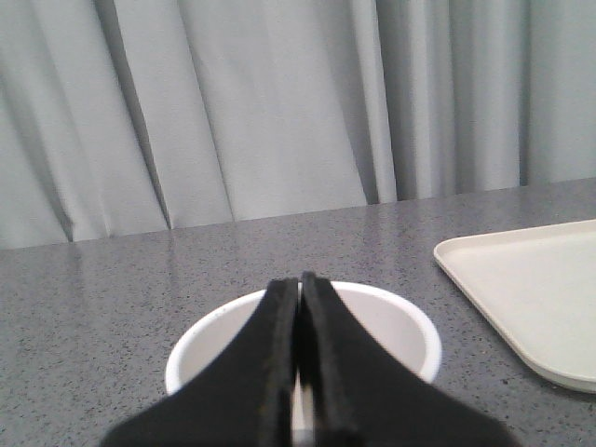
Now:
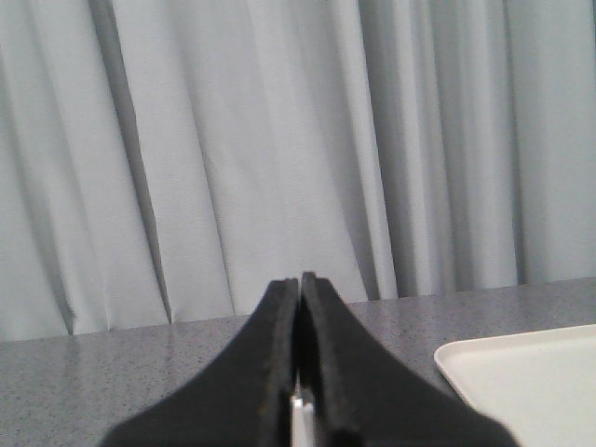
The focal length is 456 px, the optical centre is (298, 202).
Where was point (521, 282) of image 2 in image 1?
[523, 183]
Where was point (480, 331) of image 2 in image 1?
[480, 229]
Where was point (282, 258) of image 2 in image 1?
[280, 163]
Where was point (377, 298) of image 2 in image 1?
[377, 202]
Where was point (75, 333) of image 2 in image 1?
[75, 240]
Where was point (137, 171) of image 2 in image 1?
[123, 72]
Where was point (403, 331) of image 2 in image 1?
[402, 231]
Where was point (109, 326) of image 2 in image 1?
[108, 233]
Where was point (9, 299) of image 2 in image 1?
[4, 207]
